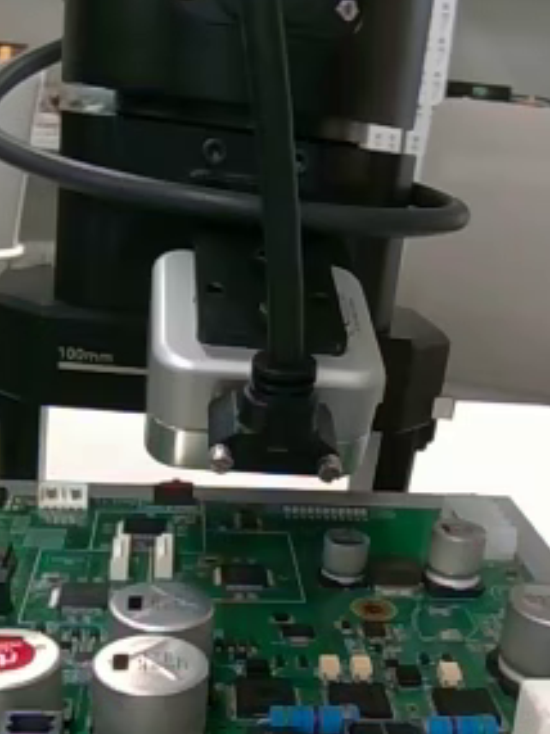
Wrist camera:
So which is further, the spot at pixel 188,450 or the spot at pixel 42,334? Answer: the spot at pixel 42,334
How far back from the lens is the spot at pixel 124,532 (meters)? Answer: about 0.23 m
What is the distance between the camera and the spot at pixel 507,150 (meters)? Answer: about 1.79 m
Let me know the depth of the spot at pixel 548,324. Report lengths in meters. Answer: about 1.74 m
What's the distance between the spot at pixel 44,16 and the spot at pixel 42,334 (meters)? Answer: about 2.68 m
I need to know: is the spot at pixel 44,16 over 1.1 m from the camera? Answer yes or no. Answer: yes
